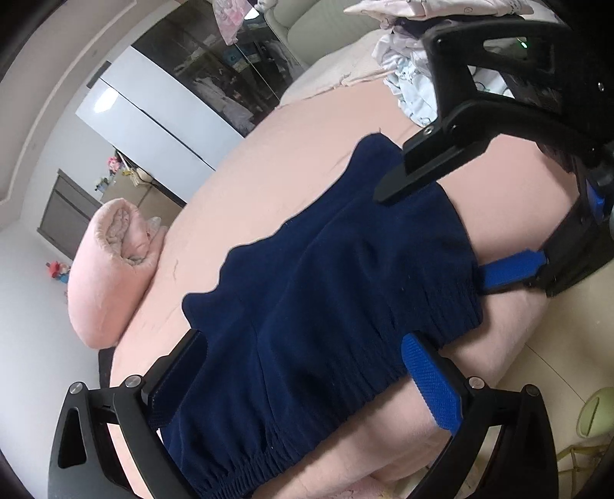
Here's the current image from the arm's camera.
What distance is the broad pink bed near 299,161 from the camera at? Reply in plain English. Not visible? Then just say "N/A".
Seen from the camera, the broad pink bed near 299,161 lies at a depth of 40.9 cm.

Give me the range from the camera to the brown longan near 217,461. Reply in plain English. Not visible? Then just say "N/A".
N/A

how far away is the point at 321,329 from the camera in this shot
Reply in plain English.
From the viewpoint of this photo, the point at 321,329 is 15.0 cm away.

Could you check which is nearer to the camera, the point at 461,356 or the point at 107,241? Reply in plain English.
Of the point at 461,356 and the point at 107,241, the shallower in depth is the point at 461,356.

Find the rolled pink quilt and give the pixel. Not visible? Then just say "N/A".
110,265

